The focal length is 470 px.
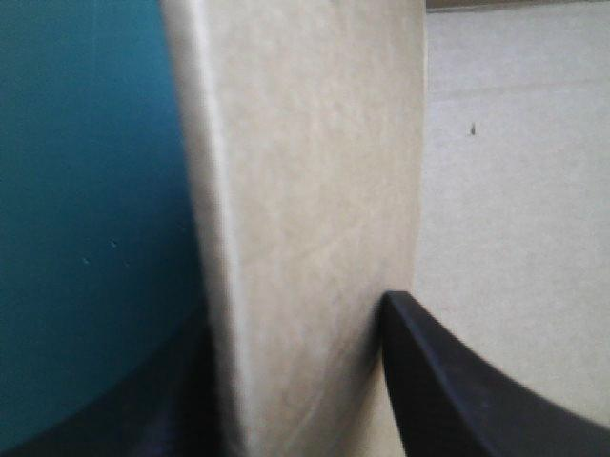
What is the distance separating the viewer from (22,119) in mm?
196

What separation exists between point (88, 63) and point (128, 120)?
0.090ft

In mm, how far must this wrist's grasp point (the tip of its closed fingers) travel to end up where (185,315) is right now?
110

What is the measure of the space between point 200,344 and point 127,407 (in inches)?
0.83

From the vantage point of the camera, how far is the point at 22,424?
206mm

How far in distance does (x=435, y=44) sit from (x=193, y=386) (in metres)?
0.18

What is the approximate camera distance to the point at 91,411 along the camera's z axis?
72 millimetres

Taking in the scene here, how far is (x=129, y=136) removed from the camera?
8.03 inches

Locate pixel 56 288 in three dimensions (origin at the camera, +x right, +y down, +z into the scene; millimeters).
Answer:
(-105, 36, 204)

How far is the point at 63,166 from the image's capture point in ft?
0.66

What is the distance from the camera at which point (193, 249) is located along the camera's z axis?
21.2cm

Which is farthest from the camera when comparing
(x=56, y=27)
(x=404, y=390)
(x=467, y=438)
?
(x=56, y=27)

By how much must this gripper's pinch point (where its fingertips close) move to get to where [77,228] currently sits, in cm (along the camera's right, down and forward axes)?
(-9.7, -2.2, 8.3)

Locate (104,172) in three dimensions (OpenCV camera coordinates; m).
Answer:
(-0.084, -0.014, 0.203)

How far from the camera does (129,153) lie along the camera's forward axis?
20.4 cm

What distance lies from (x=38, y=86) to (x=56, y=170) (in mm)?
35

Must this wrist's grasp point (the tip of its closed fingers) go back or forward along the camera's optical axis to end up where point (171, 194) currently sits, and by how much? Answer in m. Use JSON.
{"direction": "forward", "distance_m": 0.089}

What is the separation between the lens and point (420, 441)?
0.296 feet

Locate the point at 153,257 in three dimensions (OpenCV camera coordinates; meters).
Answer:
(-0.065, 0.023, 0.210)

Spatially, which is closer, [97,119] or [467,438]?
[467,438]

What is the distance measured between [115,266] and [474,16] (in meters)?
0.19

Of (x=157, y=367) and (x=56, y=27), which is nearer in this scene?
(x=157, y=367)

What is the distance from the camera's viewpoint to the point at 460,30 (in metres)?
0.21

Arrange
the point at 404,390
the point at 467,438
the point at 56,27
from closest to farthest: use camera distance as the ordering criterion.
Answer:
the point at 467,438, the point at 404,390, the point at 56,27

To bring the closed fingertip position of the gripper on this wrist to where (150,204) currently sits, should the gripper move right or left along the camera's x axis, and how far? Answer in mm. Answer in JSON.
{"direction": "left", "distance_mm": 68}

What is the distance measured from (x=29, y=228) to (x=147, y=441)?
168 millimetres
